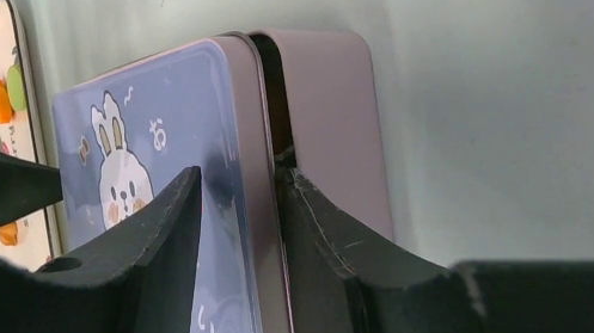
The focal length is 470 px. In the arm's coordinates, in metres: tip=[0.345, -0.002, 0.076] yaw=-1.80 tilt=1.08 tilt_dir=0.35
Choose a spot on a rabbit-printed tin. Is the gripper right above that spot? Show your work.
Rabbit-printed tin: pixel (184, 106)
Going straight down, the gripper lands at: (240, 177)
Gap right in the picture: about -0.018 m
Gap up in the picture: about 0.023 m
Picture right, in the arm's axes = (cos(yaw), sin(yaw)) = (cos(-1.80), sin(-1.80)) = (-0.227, -0.974)
Picture up, in the arm's axes = (-sin(yaw), cos(yaw)) = (0.974, -0.227)
Move = gap right * picture right + gap up * picture up = -0.018 * (-0.227, -0.974) + 0.023 * (0.974, -0.227) = (0.026, 0.012) m
Goal = tip + move = (0.345, -0.002) + (0.026, 0.012) = (0.371, 0.010) m
Distance to move = sqrt(0.026^2 + 0.012^2) = 0.029 m
Lined up (within 0.02 m)? 0.029 >= 0.02, so no
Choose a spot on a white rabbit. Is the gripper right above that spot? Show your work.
White rabbit: pixel (126, 192)
Going straight down, the gripper lands at: (240, 177)
Gap right in the picture: about -0.076 m
Gap up in the picture: about -0.017 m
Picture right, in the arm's axes = (cos(yaw), sin(yaw)) = (cos(-1.80), sin(-1.80)) = (-0.227, -0.974)
Picture up, in the arm's axes = (-sin(yaw), cos(yaw)) = (0.974, -0.227)
Move = gap right * picture right + gap up * picture up = -0.076 * (-0.227, -0.974) + (-0.017) * (0.974, -0.227) = (0.001, 0.078) m
Goal = tip + move = (0.345, -0.002) + (0.001, 0.078) = (0.346, 0.076) m
Distance to move = sqrt(0.001^2 + 0.078^2) = 0.078 m
Lined up (within 0.02 m)? 0.078 >= 0.02, so no
